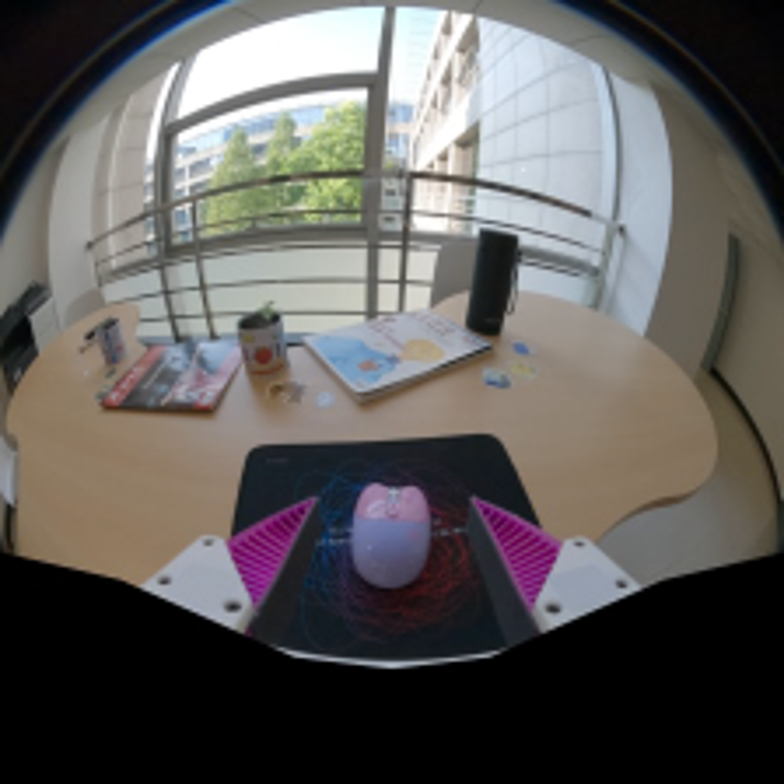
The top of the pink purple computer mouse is 4.3 centimeters above the work surface.
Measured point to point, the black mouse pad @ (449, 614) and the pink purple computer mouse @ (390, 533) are 8.8 centimeters apart.
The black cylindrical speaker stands 19.7 centimeters high.
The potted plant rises 8.8 centimeters from the work surface.
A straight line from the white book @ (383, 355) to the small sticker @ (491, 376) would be 17.9 centimeters long.
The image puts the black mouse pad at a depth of 19.4 centimeters.
